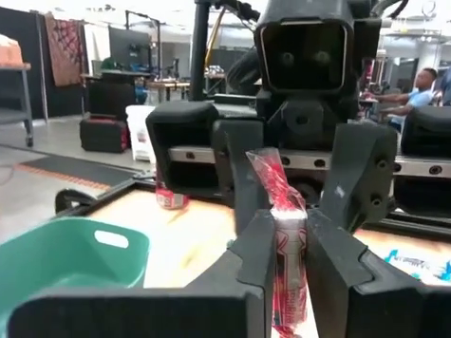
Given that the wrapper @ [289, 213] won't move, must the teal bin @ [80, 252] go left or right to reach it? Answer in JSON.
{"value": "right"}
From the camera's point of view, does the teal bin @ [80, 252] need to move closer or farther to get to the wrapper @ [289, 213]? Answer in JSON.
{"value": "closer"}
